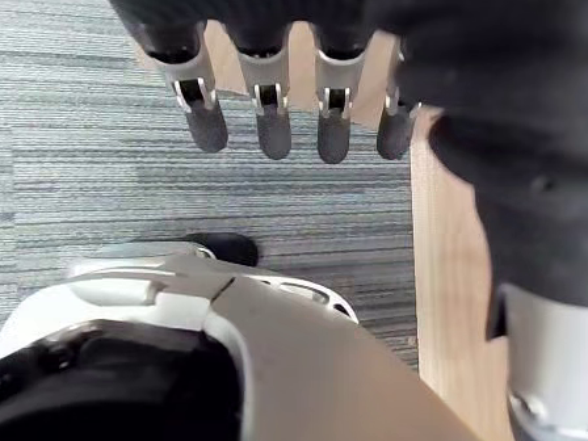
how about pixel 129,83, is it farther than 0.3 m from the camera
yes

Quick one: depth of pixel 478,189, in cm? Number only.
5.5

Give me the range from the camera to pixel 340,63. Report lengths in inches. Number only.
5.2

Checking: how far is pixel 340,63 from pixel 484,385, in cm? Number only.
65.2

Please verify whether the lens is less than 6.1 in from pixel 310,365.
yes

